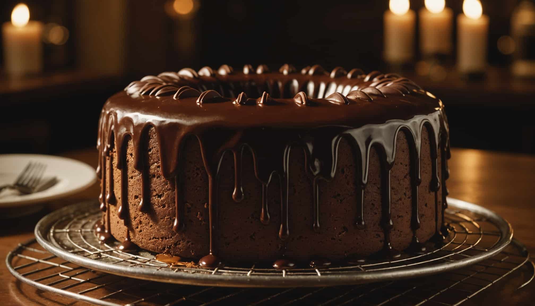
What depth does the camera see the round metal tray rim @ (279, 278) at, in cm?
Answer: About 59.3cm
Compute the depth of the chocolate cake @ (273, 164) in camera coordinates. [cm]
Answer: About 66.7cm
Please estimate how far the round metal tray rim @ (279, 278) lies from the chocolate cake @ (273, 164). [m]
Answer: About 0.102m
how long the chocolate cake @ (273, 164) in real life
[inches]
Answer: About 9.9in
